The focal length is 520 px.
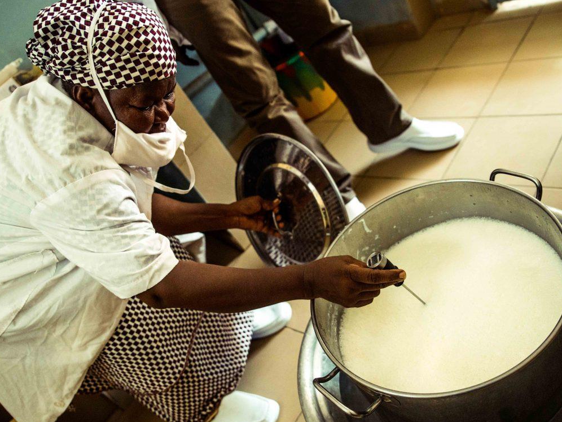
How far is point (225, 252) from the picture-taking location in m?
2.22

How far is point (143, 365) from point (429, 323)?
81 centimetres

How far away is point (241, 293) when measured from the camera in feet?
3.60

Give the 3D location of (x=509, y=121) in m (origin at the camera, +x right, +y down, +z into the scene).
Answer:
(0.90, -0.35, 2.04)

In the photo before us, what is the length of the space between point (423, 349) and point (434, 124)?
1.33 meters

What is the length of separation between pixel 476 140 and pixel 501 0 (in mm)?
1018

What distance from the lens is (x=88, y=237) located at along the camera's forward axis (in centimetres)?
101

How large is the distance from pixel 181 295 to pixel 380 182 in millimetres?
1299

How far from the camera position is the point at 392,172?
7.20 ft

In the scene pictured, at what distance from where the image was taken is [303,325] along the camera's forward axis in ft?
5.97

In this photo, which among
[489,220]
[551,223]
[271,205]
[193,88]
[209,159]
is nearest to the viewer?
[551,223]

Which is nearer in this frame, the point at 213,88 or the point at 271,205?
the point at 271,205

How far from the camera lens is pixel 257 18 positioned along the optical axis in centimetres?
294

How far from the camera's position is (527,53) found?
229 cm

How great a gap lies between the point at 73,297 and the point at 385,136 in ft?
4.54

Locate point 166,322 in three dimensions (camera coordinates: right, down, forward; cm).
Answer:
(-32, 31, 145)

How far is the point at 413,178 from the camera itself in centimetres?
210

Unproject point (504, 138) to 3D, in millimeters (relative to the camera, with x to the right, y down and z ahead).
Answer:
(861, -278, 1993)

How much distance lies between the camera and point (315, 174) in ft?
4.91

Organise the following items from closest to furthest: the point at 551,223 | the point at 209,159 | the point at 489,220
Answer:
1. the point at 551,223
2. the point at 489,220
3. the point at 209,159

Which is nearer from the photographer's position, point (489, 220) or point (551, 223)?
point (551, 223)

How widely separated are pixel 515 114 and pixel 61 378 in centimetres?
185

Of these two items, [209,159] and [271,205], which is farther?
[209,159]
